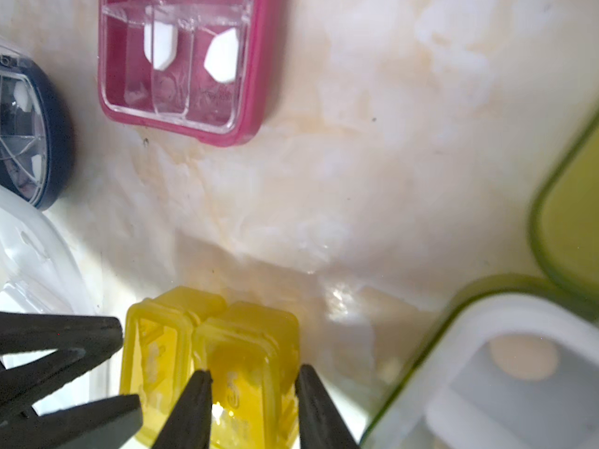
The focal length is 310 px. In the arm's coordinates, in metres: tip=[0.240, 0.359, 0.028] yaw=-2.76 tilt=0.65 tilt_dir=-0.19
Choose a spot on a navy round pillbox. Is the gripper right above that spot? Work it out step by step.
Navy round pillbox: at (25, 132)
Where the gripper would land: (258, 390)
Gap right in the image ≈ -0.137 m
Gap up in the image ≈ 0.079 m
Image right, in the arm's axes = (cos(yaw), sin(yaw)) = (cos(-2.76), sin(-2.76)) = (-0.928, -0.372)
Image up, in the arm's axes = (-sin(yaw), cos(yaw)) = (0.372, -0.928)
Move = gap right * image right + gap up * image up = -0.137 * (-0.928, -0.372) + 0.079 * (0.372, -0.928) = (0.157, -0.022) m
Target = tip + move = (0.240, 0.359) + (0.157, -0.022) = (0.397, 0.337) m
Length of the move = sqrt(0.157^2 + (-0.022)^2) = 0.159 m
Lined up (within 0.02 m)? 0.159 >= 0.02, so no
